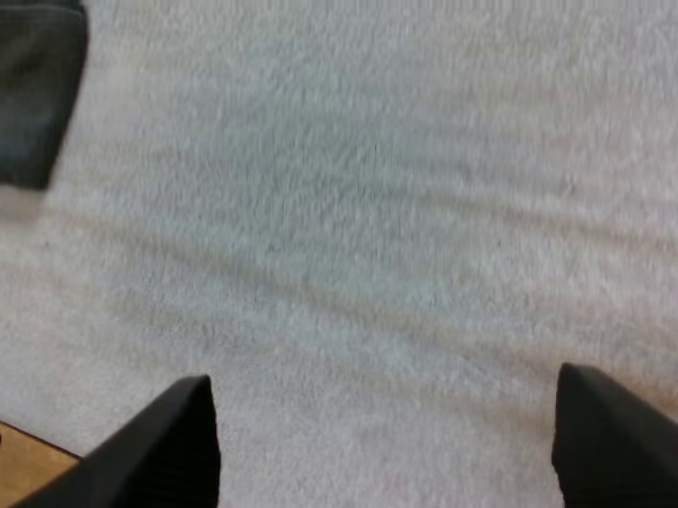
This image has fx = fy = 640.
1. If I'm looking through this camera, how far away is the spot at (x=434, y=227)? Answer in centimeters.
35.7
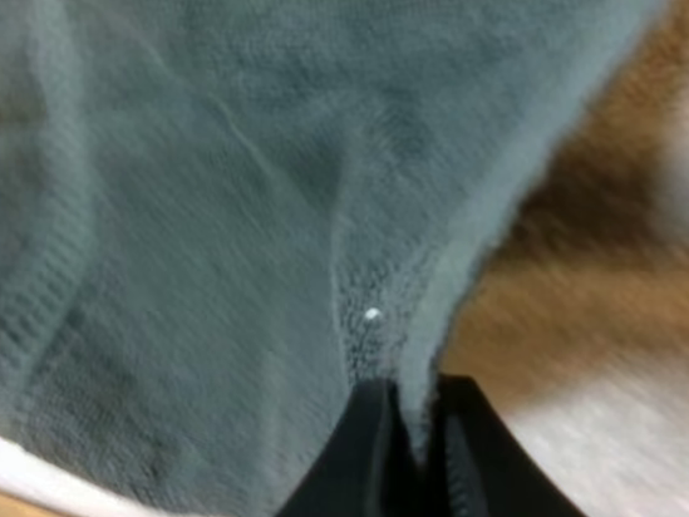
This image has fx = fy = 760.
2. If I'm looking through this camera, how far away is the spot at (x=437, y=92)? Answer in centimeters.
14.1
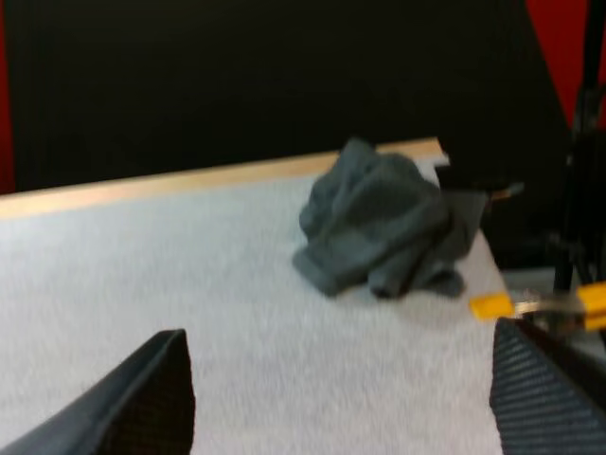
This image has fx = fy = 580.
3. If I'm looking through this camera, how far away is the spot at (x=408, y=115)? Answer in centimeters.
104.3
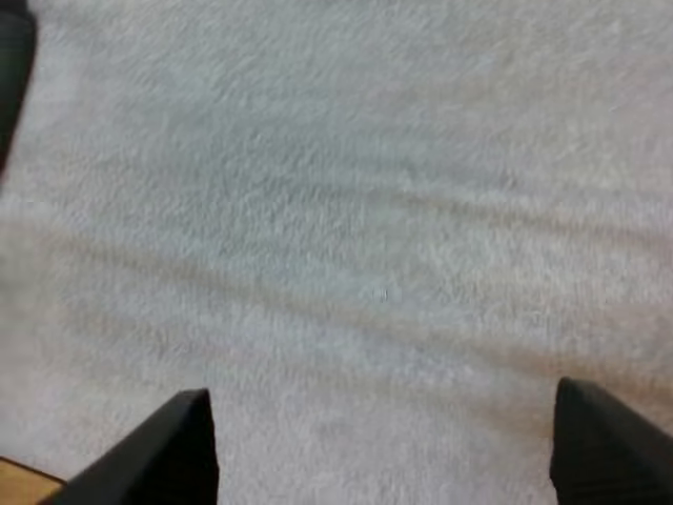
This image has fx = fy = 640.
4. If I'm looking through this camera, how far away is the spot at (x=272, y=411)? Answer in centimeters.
37.0
